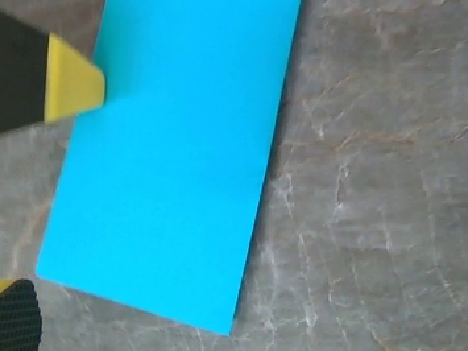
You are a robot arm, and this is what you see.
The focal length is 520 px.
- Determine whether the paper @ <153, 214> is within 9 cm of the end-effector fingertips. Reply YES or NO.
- NO.
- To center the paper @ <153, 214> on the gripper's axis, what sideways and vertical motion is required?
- Left by 4.5 cm, then down by 6.8 cm.
